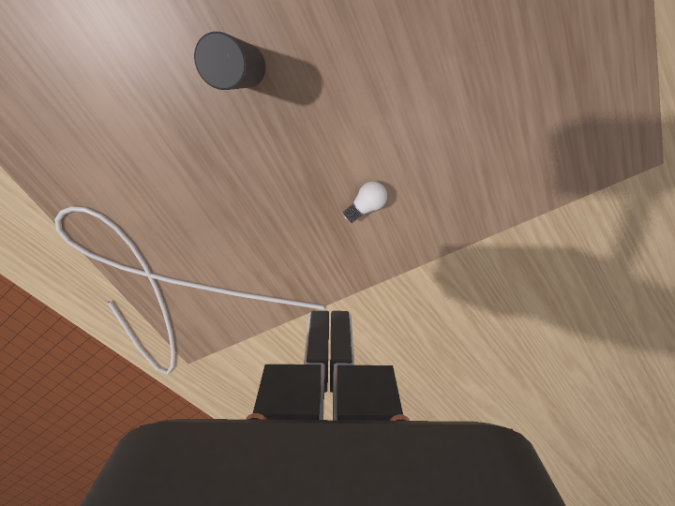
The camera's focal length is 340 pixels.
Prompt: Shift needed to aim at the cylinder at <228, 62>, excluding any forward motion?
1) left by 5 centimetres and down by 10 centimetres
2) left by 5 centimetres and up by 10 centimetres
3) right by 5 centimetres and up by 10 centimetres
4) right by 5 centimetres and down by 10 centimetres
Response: 2

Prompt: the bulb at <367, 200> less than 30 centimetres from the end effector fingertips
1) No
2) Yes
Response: 2

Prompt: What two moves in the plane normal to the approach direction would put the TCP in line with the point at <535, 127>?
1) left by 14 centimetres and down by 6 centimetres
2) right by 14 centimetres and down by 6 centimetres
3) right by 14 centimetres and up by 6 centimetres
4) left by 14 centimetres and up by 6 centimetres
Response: 3

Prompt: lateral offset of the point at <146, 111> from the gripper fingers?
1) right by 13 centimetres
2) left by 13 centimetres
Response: 2

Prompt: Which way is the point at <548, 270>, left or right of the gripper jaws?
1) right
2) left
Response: 1

